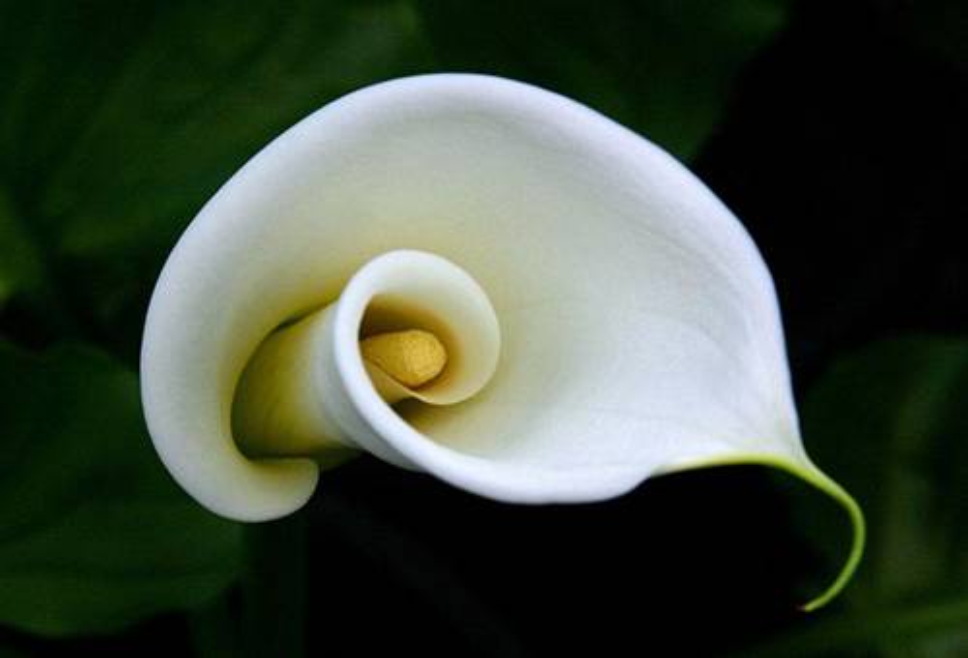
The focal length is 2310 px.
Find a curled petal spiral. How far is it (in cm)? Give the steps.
Location: (467, 312)
Edges: (153, 300), (775, 318)
Span in the image = sqrt((775 - 153)**2 + (318 - 300)**2) = 622 px
Real span ~ 11.0 cm
Distance = focal length * real span / span in the image = 2310 * 11.0 / 622 = 40.9 cm
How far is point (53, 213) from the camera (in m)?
0.55
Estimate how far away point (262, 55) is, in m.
0.52
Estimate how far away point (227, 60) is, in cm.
52.1
